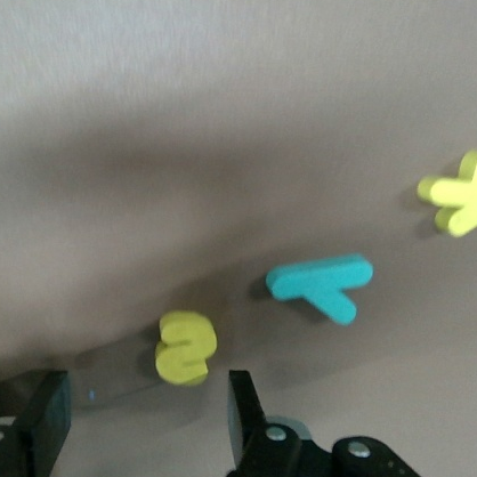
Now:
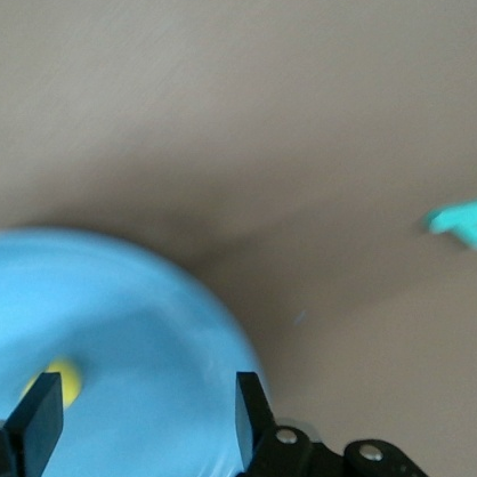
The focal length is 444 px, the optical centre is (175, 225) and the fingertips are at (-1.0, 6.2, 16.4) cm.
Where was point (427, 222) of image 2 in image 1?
[268, 285]
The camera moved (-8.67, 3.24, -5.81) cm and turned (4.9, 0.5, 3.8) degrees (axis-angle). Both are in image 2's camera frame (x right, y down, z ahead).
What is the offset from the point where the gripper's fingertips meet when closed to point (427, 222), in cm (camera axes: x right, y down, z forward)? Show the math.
Match in image 1: (268, 285)
Lens distortion: small
Corrected for the turn = (268, 285) rotated by (-4.9, -0.5, -3.8) degrees = (270, 318)
Parallax in x = 270 − 427 = -157 px
Pixels from centre = 270 − 175 = 95 px
Depth = (focal length × move right − pixels from centre × move ahead) ÷ parallax = (444 × (-8.67) − 95 × (-5.81)) ÷ (-157) = (-3849.48 − (-551.95)) ÷ (-157) = -3297.53 ÷ (-157) = 21.0 cm
Right of the camera = (x − centre x) × depth ÷ focal length = (427 − 175) × 21.0 ÷ 444 = 11.9 cm
Down from the camera = (y − centre y) × depth ÷ focal length = (222 − 225) × 21.0 ÷ 444 = -0.1 cm
From the fingertips = (right, down, depth) − fingertips = (11.9, -0.1, 21.0) − (-1.0, 6.2, 16.4) = (12.9, -6.3, 4.6) cm
Between the fingers? no
